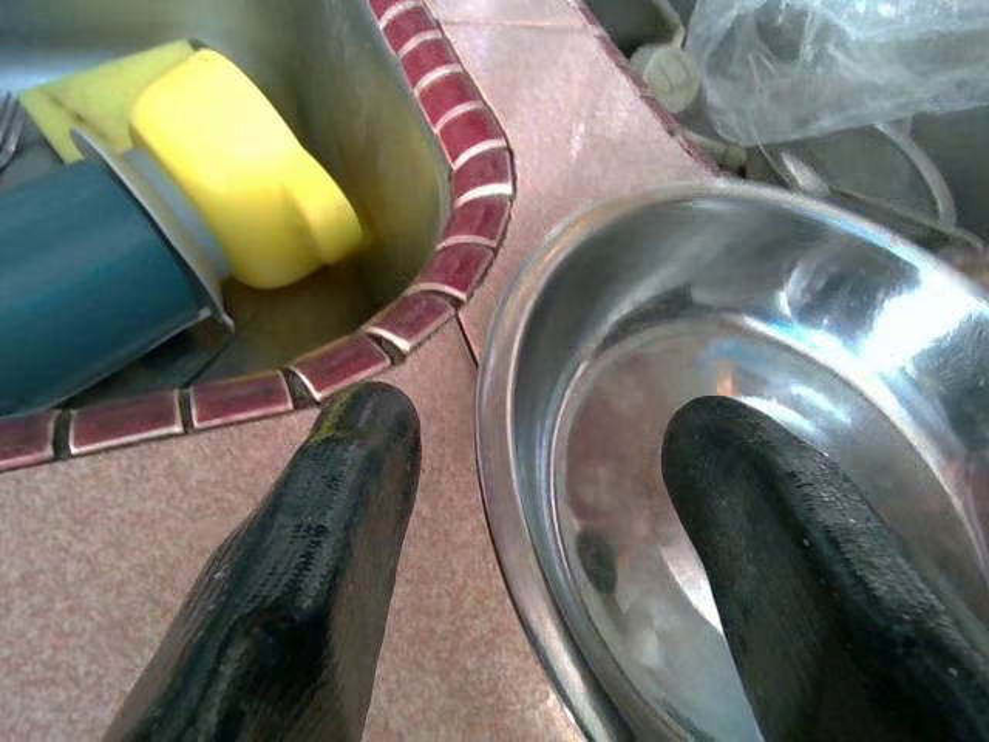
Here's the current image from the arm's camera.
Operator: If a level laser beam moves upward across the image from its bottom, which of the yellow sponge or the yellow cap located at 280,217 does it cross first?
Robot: The yellow cap.
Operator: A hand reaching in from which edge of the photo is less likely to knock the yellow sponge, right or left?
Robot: Right.
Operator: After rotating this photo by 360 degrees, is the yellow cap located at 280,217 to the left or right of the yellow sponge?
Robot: Right.
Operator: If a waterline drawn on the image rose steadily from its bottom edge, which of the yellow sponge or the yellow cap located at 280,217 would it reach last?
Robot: The yellow sponge.
